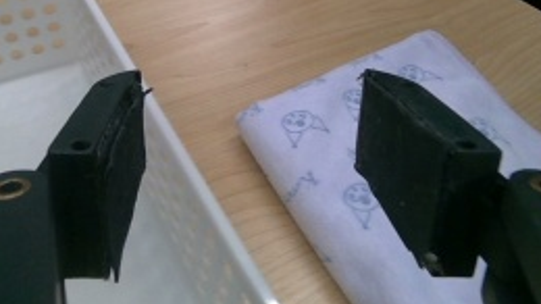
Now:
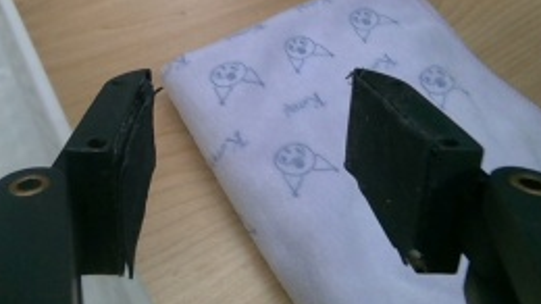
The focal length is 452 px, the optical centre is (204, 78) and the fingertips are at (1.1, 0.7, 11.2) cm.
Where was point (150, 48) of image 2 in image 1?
[221, 96]
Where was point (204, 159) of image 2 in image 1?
[278, 195]
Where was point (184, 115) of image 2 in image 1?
[258, 156]
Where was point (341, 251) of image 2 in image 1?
[410, 277]
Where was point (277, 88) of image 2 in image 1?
[340, 134]
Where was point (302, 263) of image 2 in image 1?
[375, 287]
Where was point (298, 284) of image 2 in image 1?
out of view
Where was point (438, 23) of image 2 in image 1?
[477, 80]
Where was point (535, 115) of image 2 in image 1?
out of view
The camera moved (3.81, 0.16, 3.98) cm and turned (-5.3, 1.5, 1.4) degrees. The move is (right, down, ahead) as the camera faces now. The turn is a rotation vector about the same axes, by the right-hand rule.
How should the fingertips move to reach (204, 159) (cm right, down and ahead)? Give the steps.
In image 1: (278, 195)
Lens distortion: small
With the camera's turn undone = (278, 195) rotated by (5.3, -1.5, -1.4) degrees = (267, 149)
Shift in x = 267 - 204 = 63 px
Pixels from centre = 267 - 204 = 63 px
Depth = (focal length × move right - pixels from centre × move ahead) / shift = (452 × 3.81 - 63 × 3.98) / 63 = (1722.12 - 250.74) / 63 = 1471.38 / 63 = 23.4 cm
Right of the camera = (x - centre x) × depth / focal length = (204 - 204) × 23.4 / 452 = 0.0 cm
Down from the camera = (y - centre y) × depth / focal length = (159 - 78) × 23.4 / 452 = 4.2 cm
From the fingertips = (right, down, depth) - fingertips = (0.0, 4.2, 23.4) - (1.1, 0.7, 11.2) = (-1.1, 3.5, 12.2) cm
Would closing now pinch that exact spot? no
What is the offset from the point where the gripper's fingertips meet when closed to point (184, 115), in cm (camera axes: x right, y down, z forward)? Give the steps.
In image 1: (258, 156)
Lens distortion: small
With the camera's turn undone = (258, 156) rotated by (5.3, -1.5, -1.4) degrees = (247, 112)
Shift in x = 247 - 184 = 63 px
Pixels from centre = 247 - 204 = 43 px
Depth = (focal length × move right - pixels from centre × move ahead) / shift = (452 × 3.81 - 43 × 3.98) / 63 = (1722.12 - 171.14) / 63 = 1550.98 / 63 = 24.6 cm
Right of the camera = (x - centre x) × depth / focal length = (184 - 204) × 24.6 / 452 = -1.1 cm
Down from the camera = (y - centre y) × depth / focal length = (115 - 78) × 24.6 / 452 = 2.0 cm
From the fingertips = (right, down, depth) - fingertips = (-1.1, 2.0, 24.6) - (1.1, 0.7, 11.2) = (-2.2, 1.3, 13.4) cm
Would closing now pinch that exact spot? no
